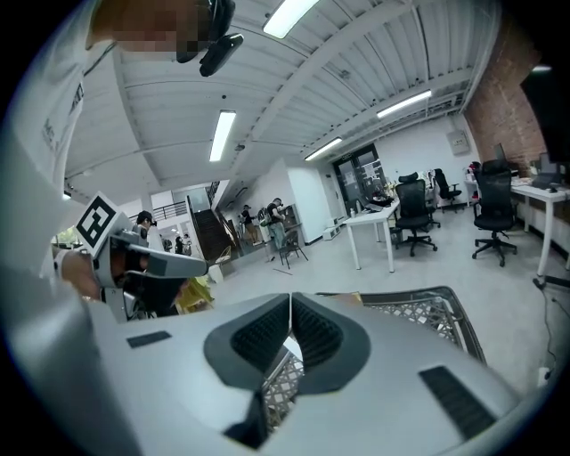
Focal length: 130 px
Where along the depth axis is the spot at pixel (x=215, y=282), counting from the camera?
That's 2.87 meters.
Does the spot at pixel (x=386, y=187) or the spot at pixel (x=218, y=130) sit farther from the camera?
The spot at pixel (x=386, y=187), by depth.
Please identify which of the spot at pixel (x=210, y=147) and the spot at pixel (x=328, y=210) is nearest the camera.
The spot at pixel (x=210, y=147) is nearer the lens.
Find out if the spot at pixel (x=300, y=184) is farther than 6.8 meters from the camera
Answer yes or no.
no
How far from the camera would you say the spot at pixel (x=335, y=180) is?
5.10 meters or so.
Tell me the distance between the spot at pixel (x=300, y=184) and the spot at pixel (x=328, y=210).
approx 1.37 meters
